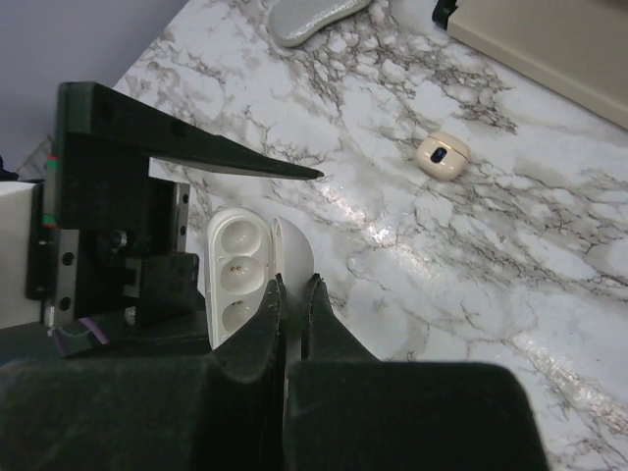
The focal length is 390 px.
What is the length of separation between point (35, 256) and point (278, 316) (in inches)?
4.86

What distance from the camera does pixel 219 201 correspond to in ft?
1.67

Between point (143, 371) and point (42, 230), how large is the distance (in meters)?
0.17

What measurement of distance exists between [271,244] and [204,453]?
4.61 inches

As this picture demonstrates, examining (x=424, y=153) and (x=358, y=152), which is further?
(x=358, y=152)

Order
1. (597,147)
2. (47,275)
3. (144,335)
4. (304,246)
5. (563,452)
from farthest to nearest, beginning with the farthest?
(597,147)
(563,452)
(144,335)
(47,275)
(304,246)

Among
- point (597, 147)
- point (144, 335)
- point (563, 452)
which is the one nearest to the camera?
point (144, 335)

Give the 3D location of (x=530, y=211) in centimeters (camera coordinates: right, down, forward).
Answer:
(21.6, -2.6, 38.7)

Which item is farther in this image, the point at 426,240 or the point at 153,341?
the point at 426,240

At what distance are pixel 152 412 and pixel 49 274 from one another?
0.559 ft

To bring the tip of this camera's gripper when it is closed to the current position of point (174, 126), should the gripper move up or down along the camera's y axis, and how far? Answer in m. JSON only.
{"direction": "up", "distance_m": 0.072}

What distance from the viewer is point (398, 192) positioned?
17.16 inches

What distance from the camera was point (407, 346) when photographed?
0.39 metres

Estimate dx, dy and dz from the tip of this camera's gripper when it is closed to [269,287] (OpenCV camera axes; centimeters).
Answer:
(-1.1, -0.2, -1.2)

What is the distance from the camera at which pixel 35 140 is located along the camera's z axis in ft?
2.10

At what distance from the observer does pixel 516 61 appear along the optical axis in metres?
0.41

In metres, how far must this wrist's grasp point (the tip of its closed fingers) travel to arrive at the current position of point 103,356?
0.10

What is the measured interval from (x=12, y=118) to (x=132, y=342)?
0.61 metres

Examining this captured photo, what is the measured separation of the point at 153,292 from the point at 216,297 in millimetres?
81

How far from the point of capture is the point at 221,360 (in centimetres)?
7.5

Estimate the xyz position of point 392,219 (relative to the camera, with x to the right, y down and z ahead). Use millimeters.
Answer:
(85, -20, 430)

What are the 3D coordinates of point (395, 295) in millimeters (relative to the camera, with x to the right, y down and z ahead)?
(84, 62, 408)

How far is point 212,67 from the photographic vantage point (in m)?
0.58

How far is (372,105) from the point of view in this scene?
47.5cm

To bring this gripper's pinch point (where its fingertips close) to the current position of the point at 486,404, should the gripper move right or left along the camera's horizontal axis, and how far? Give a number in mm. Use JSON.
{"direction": "right", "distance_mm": 20}

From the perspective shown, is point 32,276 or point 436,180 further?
point 436,180

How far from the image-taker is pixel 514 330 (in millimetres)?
365
